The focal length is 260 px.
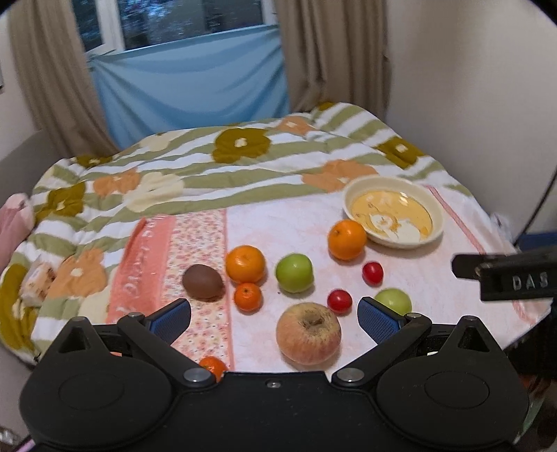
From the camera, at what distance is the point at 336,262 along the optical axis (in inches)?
15.40

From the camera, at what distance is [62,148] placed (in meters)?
1.150

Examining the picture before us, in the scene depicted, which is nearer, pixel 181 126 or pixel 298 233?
pixel 298 233

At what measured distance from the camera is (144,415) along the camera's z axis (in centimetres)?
4.2

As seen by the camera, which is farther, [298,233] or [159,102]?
[159,102]

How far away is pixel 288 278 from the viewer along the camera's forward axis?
0.335 metres

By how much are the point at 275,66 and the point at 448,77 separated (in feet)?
3.257

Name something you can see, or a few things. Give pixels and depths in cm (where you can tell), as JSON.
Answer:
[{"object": "red-yellow apple", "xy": [308, 332], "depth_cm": 25.1}, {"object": "small mandarin", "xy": [213, 367]}]

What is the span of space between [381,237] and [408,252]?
6.7cm

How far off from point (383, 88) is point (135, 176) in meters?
1.465

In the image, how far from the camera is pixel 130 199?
35.07 inches

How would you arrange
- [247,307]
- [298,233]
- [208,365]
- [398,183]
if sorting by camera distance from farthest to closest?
[398,183], [298,233], [247,307], [208,365]

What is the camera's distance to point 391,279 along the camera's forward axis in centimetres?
35.9

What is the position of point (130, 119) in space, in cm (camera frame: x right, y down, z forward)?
(-90.6, -77.1, 132.2)

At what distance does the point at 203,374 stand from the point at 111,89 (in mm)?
1745

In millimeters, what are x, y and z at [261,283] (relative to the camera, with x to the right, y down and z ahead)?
(-19, 62, 376)

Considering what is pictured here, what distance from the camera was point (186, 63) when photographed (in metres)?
1.189

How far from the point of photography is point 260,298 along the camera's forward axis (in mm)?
342
